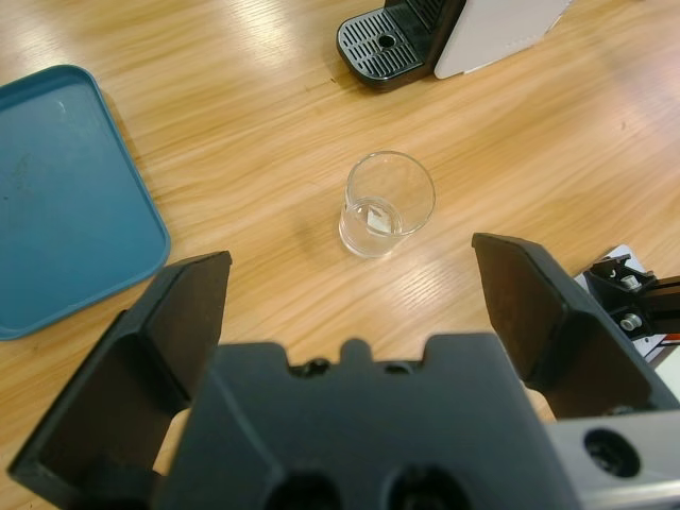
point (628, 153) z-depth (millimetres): 397
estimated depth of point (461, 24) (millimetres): 300
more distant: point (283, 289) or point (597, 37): point (597, 37)
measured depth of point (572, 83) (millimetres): 406
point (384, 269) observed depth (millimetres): 319
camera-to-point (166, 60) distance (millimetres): 329
